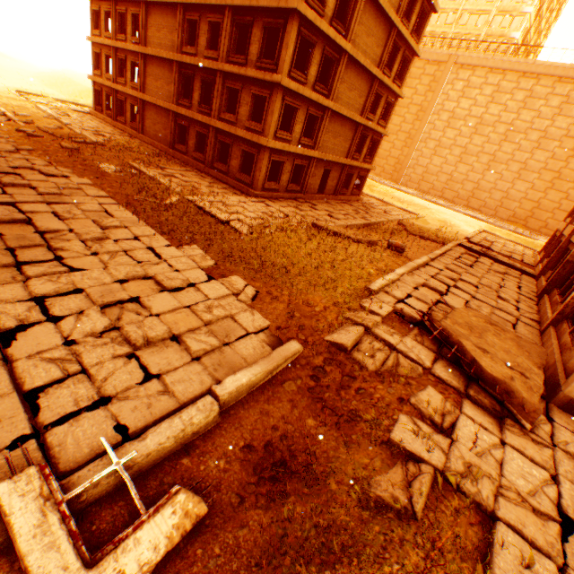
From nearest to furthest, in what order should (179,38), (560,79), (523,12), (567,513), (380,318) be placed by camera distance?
(567,513), (380,318), (179,38), (560,79), (523,12)

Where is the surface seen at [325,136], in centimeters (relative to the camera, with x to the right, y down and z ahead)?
(277, -1093, 2089)

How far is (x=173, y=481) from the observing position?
163 inches

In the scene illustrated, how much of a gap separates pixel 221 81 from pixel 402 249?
15383mm

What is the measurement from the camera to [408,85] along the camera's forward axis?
46000mm

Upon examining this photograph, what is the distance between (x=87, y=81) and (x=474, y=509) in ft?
335

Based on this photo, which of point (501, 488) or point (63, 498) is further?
point (501, 488)

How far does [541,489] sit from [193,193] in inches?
644

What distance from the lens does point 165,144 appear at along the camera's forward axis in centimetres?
2369

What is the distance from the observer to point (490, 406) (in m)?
6.18

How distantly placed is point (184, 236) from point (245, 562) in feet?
32.6

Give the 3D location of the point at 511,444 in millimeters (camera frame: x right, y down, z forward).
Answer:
(4171, 2922, 5328)

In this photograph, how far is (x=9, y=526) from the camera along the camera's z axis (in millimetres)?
2918

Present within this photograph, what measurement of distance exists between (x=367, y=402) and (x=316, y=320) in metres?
2.68

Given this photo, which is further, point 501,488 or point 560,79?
point 560,79

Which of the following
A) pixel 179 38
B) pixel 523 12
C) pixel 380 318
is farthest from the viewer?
pixel 523 12

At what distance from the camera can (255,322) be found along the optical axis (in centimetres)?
765

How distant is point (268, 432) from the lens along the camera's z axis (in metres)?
5.32

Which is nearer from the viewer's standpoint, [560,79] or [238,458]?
[238,458]

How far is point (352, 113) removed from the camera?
69.6 ft

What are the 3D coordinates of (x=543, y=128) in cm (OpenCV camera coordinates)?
(3348, -2070, 3753)

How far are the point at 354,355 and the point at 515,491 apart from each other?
355 cm

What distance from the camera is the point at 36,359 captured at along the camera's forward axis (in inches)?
198
